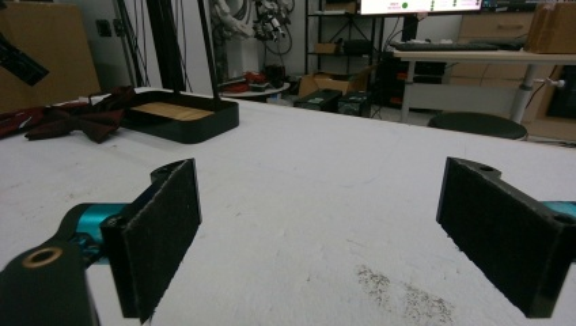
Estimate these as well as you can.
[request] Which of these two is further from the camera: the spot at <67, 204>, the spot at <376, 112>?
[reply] It would be the spot at <376, 112>.
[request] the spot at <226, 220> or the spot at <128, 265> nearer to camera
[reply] It's the spot at <128, 265>.
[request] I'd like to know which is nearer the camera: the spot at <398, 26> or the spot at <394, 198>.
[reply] It's the spot at <394, 198>.
